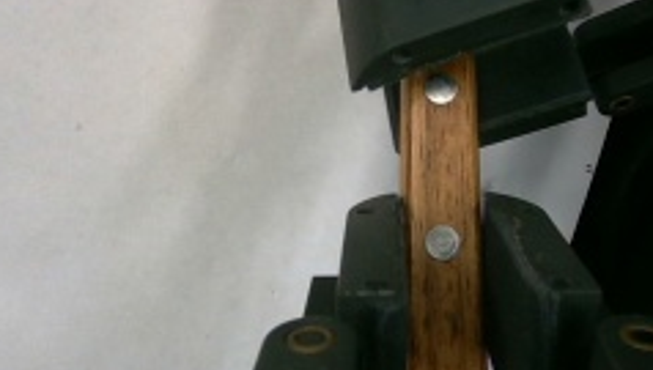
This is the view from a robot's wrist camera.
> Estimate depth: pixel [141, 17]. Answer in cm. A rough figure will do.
18 centimetres
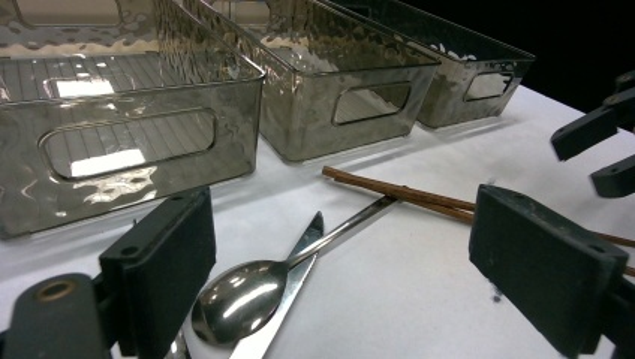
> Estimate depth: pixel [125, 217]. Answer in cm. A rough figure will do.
19 centimetres
